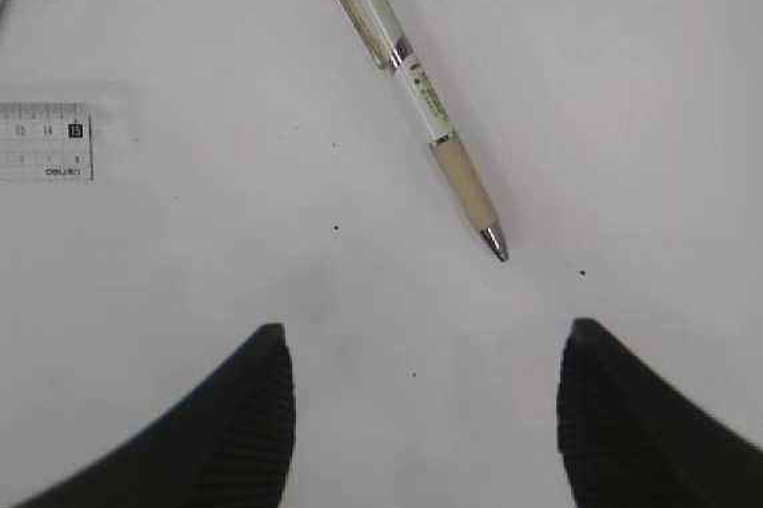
<question>Along the approach axis only, how far from the fingertips to the cream-barrelled pen at pixel column 415, row 99?</question>
<answer>The cream-barrelled pen at pixel column 415, row 99 lies ahead of the gripper tips, along the gripper axis, by 14.2 centimeters.</answer>
<question>how much to move the arm left or right and up or down so it lines up with the cream-barrelled pen at pixel column 415, row 99</question>
<answer>Aligning the claw with the cream-barrelled pen at pixel column 415, row 99 in the gripper frame takes 0.0 centimeters to the left and 0.7 centimeters up.</answer>
